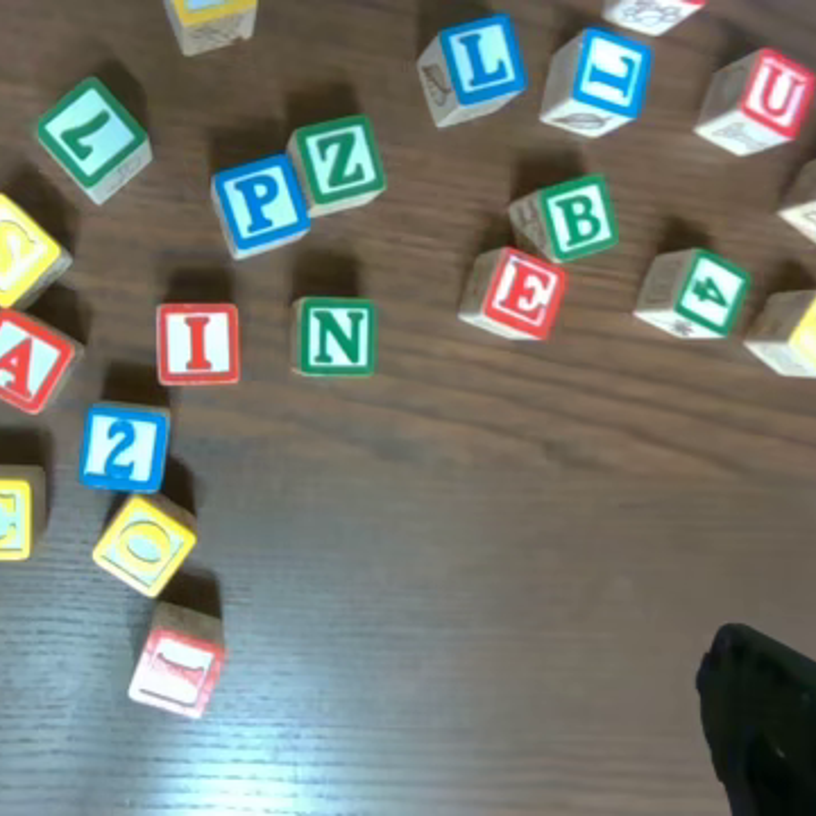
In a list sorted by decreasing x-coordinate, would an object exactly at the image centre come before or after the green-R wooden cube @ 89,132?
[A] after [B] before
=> B
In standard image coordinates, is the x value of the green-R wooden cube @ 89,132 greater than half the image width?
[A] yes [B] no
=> B
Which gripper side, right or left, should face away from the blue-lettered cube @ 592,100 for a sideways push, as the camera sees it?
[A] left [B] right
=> A
